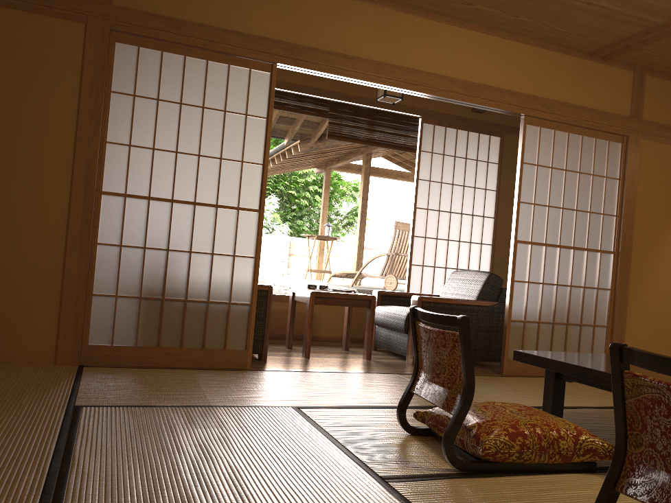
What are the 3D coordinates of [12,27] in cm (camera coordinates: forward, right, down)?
(336, -176, -122)

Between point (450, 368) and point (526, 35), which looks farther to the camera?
point (526, 35)

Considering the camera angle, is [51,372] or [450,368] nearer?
[450,368]

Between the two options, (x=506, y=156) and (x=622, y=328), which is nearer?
(x=622, y=328)

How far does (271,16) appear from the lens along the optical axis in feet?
12.6

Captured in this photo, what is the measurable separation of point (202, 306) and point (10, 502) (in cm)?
484

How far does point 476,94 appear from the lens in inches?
171

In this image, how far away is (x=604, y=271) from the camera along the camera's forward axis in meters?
7.56

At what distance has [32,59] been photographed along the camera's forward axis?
11.1 feet

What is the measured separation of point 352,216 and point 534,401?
1787 cm

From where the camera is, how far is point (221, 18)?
12.3 ft

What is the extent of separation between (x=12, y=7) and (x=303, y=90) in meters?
2.74

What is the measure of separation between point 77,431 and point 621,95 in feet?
14.9

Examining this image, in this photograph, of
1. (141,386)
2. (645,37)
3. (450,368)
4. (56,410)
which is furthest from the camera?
(645,37)

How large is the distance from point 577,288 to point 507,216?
2.30 m

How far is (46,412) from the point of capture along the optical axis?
7.99 feet

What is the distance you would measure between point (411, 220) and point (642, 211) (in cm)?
209

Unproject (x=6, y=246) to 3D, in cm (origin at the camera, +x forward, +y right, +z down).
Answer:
(334, -180, -3)

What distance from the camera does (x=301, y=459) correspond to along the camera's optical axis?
2099mm

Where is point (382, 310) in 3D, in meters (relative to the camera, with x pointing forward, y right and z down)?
(5.13, 0.39, 0.50)

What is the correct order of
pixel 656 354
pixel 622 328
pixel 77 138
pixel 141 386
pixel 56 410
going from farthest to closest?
1. pixel 622 328
2. pixel 77 138
3. pixel 141 386
4. pixel 56 410
5. pixel 656 354

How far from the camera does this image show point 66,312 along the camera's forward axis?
3.43m

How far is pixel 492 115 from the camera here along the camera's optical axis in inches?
251
